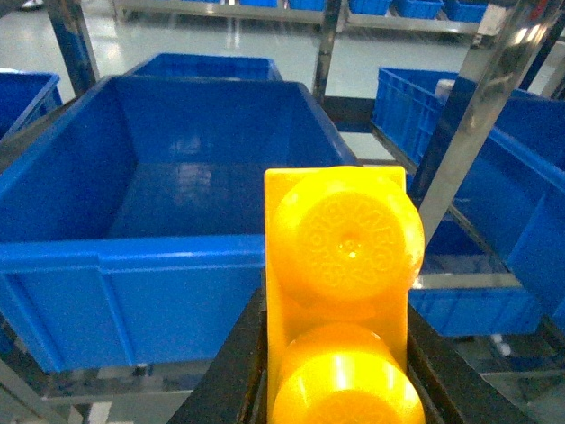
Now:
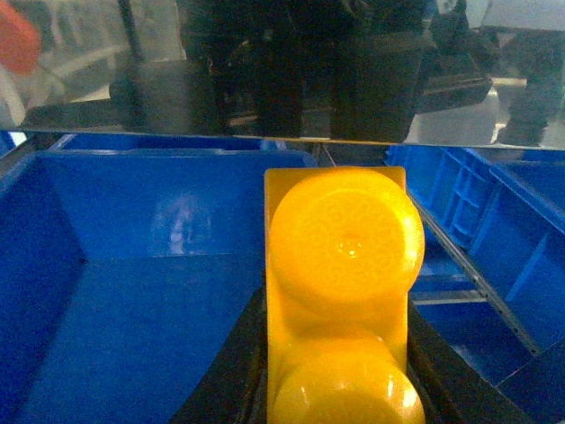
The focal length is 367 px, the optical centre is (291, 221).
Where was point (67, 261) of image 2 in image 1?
[127, 156]
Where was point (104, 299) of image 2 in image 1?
[153, 184]
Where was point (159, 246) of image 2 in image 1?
[191, 154]
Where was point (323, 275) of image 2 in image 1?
moved
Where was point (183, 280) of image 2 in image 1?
[209, 176]
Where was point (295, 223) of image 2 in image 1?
moved
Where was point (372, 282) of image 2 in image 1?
moved
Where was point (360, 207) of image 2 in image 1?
moved
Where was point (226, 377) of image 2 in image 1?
on the gripper
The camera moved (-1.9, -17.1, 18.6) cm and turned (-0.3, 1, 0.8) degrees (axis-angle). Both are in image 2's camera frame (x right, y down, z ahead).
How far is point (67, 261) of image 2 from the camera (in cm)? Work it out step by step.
In image 1: (127, 156)
Lens distortion: small
Without the rotation = (127, 156) rotated by (0.3, -1, -0.8) degrees = (118, 156)
Shift in y = 156 - 261 = -105 px
Pixels from centre = 156 - 221 = -65 px
Depth = (focal length * move down - pixels from centre * move ahead) / shift = (367 * (-17.1) - (-65) * 18.6) / (-105) = (-6275.7 - (-1209)) / (-105) = -5066.7 / (-105) = 48.3 cm
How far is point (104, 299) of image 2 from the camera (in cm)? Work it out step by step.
In image 1: (153, 184)
Lens distortion: small
Without the rotation = (153, 184) rotated by (0.3, -1, -0.8) degrees = (145, 184)
Shift in y = 184 - 299 = -115 px
Pixels from centre = 184 - 221 = -37 px
Depth = (focal length * move down - pixels from centre * move ahead) / shift = (367 * (-17.1) - (-37) * 18.6) / (-115) = (-6275.7 - (-688.2)) / (-115) = -5587.5 / (-115) = 48.6 cm
